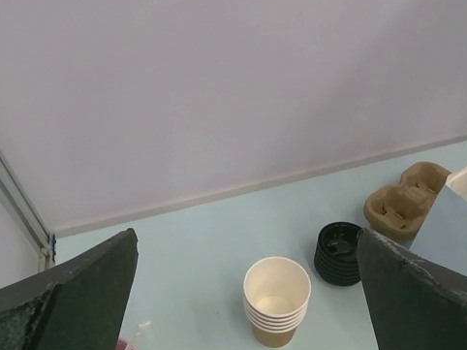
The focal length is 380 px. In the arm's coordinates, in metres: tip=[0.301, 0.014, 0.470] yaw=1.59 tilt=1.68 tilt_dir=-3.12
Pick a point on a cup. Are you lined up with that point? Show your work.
Cup: at (277, 284)
Going straight down, the gripper lands: below the image
Gap right in the image ≈ 0.030 m
Gap up in the image ≈ 0.211 m
Image right, in the arm's axes = (cos(yaw), sin(yaw)) = (cos(1.59), sin(1.59)) = (-0.019, 1.000)
Image up, in the arm's axes = (-sin(yaw), cos(yaw)) = (-1.000, -0.019)
Move = gap right * image right + gap up * image up = 0.030 * (-0.019, 1.000) + 0.211 * (-1.000, -0.019) = (-0.212, 0.026) m
New position = tip + move = (0.301, 0.014) + (-0.212, 0.026) = (0.089, 0.040) m
Length of the move = sqrt((-0.212)^2 + 0.026^2) = 0.214 m
Lined up (within 0.02 m)? 0.214 >= 0.02, so no
